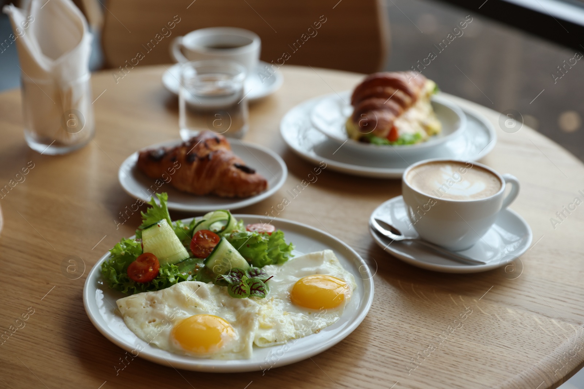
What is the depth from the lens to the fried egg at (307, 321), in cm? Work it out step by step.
Edge pixels: (256, 299), (349, 299)
Actual size across the line of sight ≈ 7.9 cm
Size in the image = 349 − 256 = 93 px
Focal length ≈ 800 px
Depth = focal length × actual size / size in the image = 800 × 7.9 / 93 = 68.0 cm
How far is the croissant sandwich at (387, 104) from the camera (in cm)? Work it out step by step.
Edge pixels: (345, 124), (441, 125)
Actual size across the line of sight ≈ 12.3 cm
Size in the image = √((441 − 345)² + (125 − 124)²) = 96 px
Depth = focal length × actual size / size in the image = 800 × 12.3 / 96 = 102.5 cm
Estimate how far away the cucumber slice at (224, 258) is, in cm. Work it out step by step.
Edge pixels: (220, 239), (247, 269)
Actual size across the line of sight ≈ 3.5 cm
Size in the image = √((247 − 220)² + (269 − 239)²) = 40 px
Depth = focal length × actual size / size in the image = 800 × 3.5 / 40 = 70.0 cm
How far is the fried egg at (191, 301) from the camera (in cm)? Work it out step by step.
Edge pixels: (117, 306), (258, 326)
Actual size across the line of sight ≈ 11.5 cm
Size in the image = √((258 − 117)² + (326 − 306)²) = 142 px
Depth = focal length × actual size / size in the image = 800 × 11.5 / 142 = 64.8 cm
